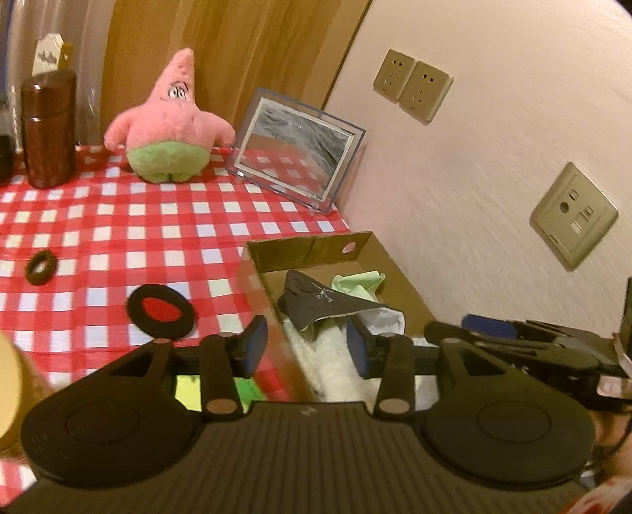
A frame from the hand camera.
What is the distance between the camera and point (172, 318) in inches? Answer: Roughly 12.2in from the viewpoint.
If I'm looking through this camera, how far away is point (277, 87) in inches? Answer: Its depth is about 22.6in.
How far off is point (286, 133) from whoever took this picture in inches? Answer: 20.3in.
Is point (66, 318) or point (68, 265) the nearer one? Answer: Point (66, 318), it seems.
